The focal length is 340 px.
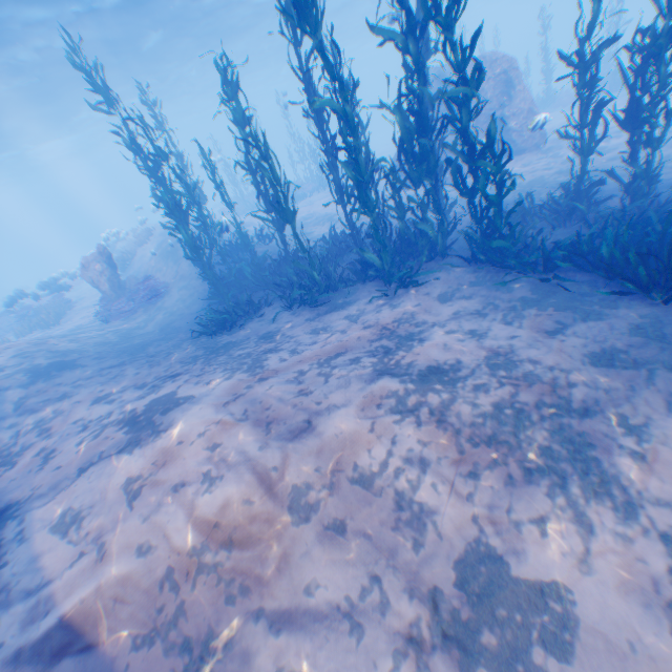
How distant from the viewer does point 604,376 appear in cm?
463

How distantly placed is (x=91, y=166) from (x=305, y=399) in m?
82.4

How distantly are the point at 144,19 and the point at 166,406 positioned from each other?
26.4m

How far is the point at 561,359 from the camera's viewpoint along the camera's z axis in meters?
5.03

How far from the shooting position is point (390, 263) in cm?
894

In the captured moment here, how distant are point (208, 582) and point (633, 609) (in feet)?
13.6

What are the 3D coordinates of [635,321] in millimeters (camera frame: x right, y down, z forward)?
(4684, -221, 5250)

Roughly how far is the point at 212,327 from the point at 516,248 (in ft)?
26.9

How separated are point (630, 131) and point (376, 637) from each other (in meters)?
10.2

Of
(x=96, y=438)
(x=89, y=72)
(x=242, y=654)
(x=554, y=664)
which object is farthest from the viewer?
(x=89, y=72)

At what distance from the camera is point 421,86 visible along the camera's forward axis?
7.02 metres

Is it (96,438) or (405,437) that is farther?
(96,438)

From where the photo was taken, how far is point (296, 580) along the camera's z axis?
3.62 m

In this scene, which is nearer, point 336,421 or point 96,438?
point 336,421

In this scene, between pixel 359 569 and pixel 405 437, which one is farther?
pixel 405 437

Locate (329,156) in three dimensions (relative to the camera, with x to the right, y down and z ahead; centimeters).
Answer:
(-18, -465, 873)

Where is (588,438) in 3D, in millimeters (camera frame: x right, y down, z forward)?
(3047, 1235, 4055)

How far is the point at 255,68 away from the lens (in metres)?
40.9

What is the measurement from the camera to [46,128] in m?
32.8

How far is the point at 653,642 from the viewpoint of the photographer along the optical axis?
9.63 ft

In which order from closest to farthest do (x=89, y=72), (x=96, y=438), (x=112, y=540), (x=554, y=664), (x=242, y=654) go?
1. (x=554, y=664)
2. (x=242, y=654)
3. (x=112, y=540)
4. (x=96, y=438)
5. (x=89, y=72)

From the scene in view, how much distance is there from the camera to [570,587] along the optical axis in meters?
3.27

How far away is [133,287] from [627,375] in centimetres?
1830
